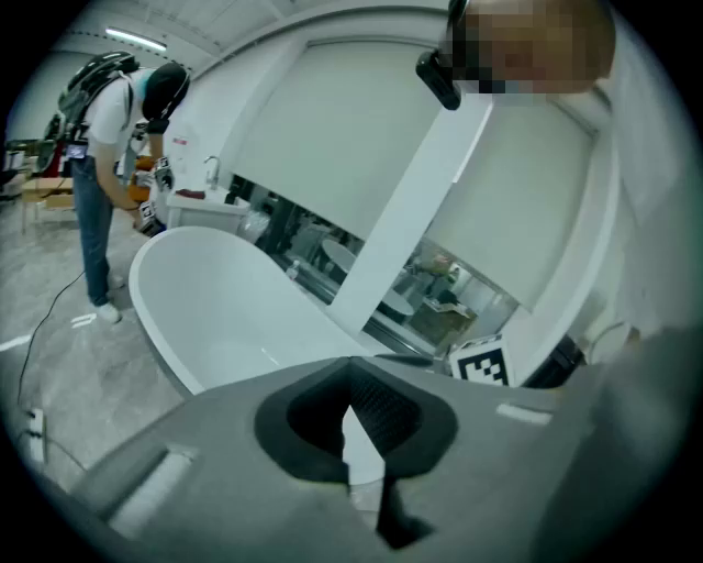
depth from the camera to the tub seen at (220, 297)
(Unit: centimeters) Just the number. 73.8
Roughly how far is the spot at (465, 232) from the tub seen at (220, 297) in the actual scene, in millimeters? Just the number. 1301
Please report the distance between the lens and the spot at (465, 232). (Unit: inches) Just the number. 28.3
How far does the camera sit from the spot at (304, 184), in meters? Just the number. 0.932
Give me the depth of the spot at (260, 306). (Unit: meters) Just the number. 0.816
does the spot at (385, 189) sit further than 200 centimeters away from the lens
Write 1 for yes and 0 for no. 0
